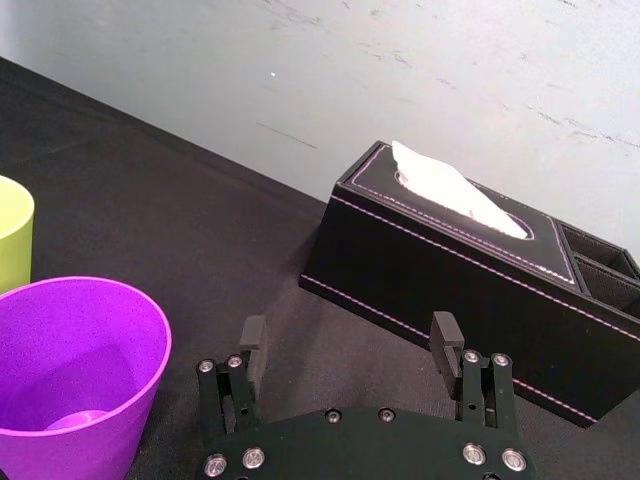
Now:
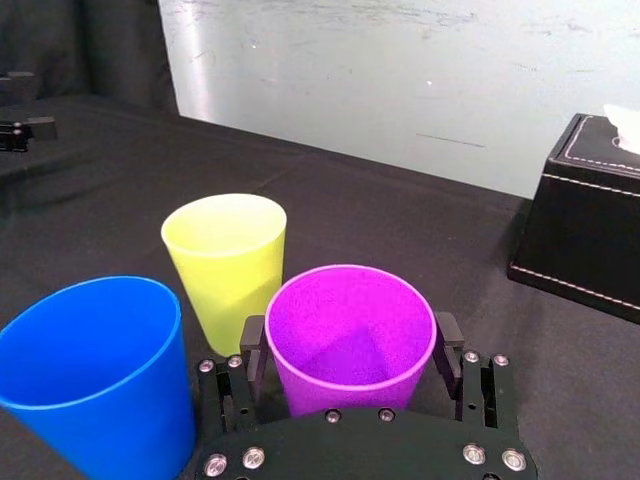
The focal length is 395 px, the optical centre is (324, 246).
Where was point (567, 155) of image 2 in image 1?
[353, 181]
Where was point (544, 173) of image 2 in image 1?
[332, 195]
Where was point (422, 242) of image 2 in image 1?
[225, 241]
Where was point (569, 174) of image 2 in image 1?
[352, 199]
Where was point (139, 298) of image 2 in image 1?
out of view
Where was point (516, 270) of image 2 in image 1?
[305, 279]
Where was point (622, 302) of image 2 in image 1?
[383, 314]
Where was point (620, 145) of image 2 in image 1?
[399, 179]
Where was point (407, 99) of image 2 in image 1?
[250, 85]
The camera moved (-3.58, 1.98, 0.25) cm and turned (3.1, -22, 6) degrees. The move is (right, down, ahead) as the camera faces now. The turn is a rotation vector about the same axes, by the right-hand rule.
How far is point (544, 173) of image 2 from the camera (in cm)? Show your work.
In image 1: (332, 195)
Lens distortion: small
Corrected for the turn = (332, 195) rotated by (-3.1, 22, -6) degrees = (487, 204)
Shift in x = 487 − 544 = -57 px
Pixels from centre = 487 − 324 = 163 px
Depth = (focal length × move right − pixels from centre × move ahead) / shift = (395 × (-3.58) − 163 × 0.25) / (-57) = (-1414.1 − 40.75) / (-57) = -1454.85 / (-57) = 25.5 cm
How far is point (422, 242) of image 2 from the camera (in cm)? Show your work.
In image 1: (225, 241)
Lens distortion: small
Corrected for the turn = (225, 241) rotated by (-3.1, 22, -6) degrees = (380, 265)
Shift in x = 380 − 422 = -42 px
Pixels from centre = 380 − 324 = 56 px
Depth = (focal length × move right − pixels from centre × move ahead) / shift = (395 × (-3.58) − 56 × 0.25) / (-42) = (-1414.1 − 14) / (-42) = -1428.1 / (-42) = 34.0 cm
